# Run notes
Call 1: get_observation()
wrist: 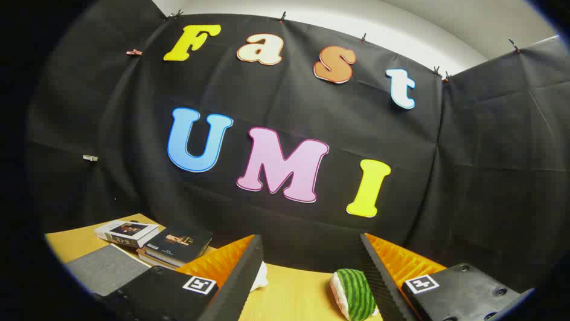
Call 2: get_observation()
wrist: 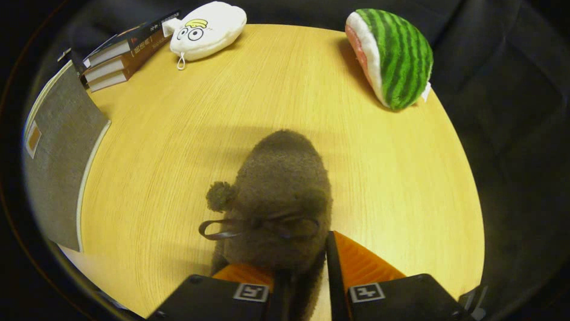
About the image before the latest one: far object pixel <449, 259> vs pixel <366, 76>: pixel <366, 76>
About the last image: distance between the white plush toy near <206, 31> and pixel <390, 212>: 443 millimetres
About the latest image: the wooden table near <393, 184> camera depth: 205 millimetres
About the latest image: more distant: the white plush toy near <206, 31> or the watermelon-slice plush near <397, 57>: the white plush toy
